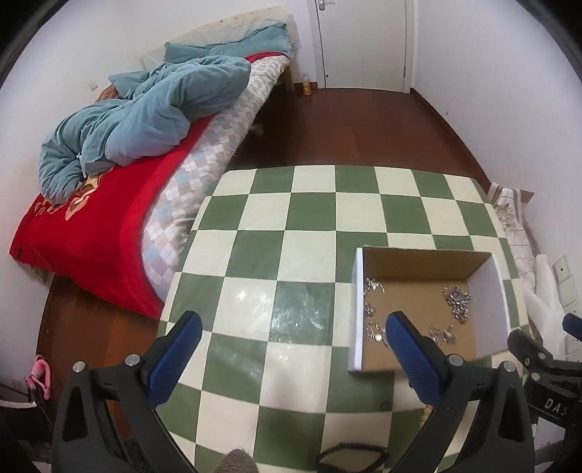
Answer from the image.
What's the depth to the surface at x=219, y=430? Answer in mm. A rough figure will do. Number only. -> 187
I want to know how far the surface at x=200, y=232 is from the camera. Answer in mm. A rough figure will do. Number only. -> 351
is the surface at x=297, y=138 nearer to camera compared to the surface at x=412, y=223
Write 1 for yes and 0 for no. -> 0
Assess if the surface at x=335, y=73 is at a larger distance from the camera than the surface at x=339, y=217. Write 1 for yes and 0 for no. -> 1
